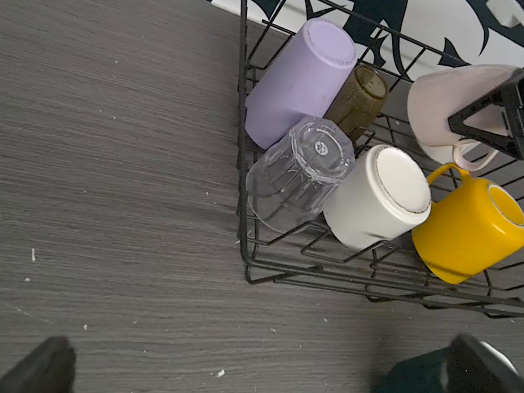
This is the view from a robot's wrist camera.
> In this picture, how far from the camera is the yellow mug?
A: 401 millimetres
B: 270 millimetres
A
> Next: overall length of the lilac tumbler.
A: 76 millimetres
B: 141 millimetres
B
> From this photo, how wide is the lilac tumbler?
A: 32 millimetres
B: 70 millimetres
B
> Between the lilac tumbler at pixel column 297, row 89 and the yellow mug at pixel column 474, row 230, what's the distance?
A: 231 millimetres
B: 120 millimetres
A
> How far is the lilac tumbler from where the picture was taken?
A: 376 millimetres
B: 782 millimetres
A
